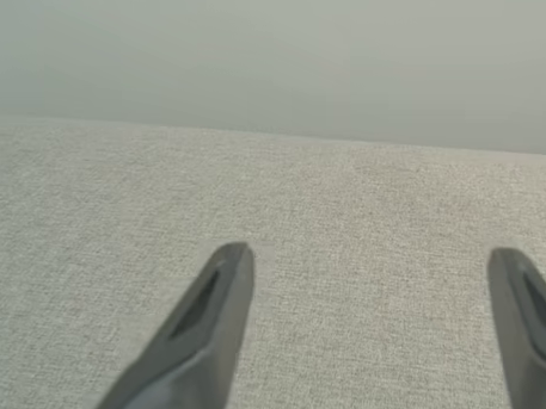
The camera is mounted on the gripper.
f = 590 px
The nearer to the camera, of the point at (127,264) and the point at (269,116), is the point at (127,264).
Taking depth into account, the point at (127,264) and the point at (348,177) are 6.5 in apart.
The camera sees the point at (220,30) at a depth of 26.6 in.
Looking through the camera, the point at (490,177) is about 16.3 in away.
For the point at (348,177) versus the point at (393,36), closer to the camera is the point at (348,177).
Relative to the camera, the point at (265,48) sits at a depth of 26.3 in.
